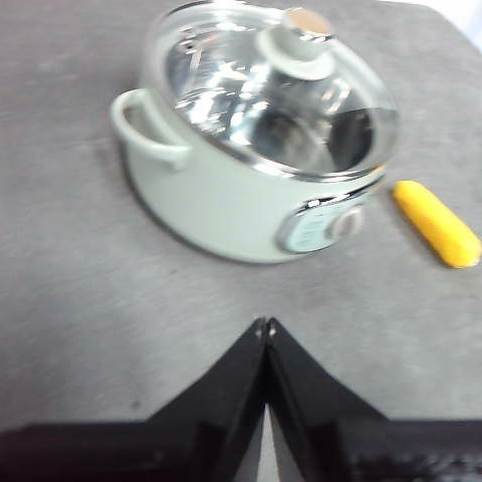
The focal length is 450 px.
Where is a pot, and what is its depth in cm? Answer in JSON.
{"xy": [229, 192], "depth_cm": 36.1}
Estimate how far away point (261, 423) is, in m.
0.133
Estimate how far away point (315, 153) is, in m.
0.523
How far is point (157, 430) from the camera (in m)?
0.056
